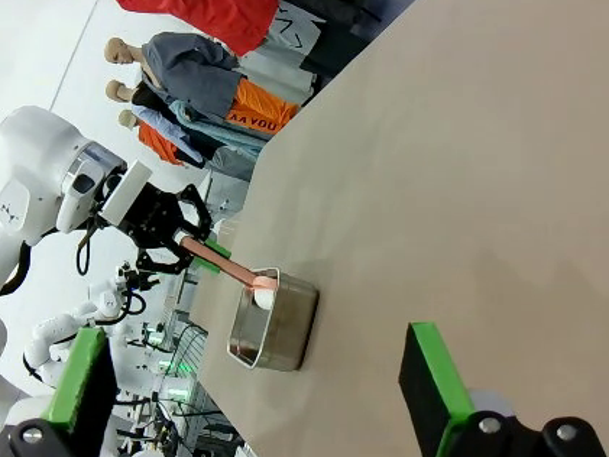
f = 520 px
Need depth of point (492, 308) from the camera.
1: 68 cm
2: 139 cm
3: 33 cm
4: 16 cm
3

Can you tell how far point (533, 97) is from the camera?
1: 7 cm
2: 35 cm
3: 16 cm
2

is the camera less than 20 cm away from point (447, 425)
1: No
2: Yes
2

what depth is point (12, 78) at
1: 334 cm
2: 215 cm
3: 138 cm
4: 89 cm
1

Which of these is closer to the viewer: point (508, 141) or point (343, 375)?
1: point (508, 141)
2: point (343, 375)
1

Between point (447, 425) and point (12, 78), what's the distance?
1: 273 cm
2: 406 cm
3: 183 cm
2

Say the depth of point (538, 399).
1: 27 cm
2: 13 cm
1

If I drew a straight line from point (492, 308) to point (533, 97), how long would it be?
1: 15 cm
2: 24 cm
1

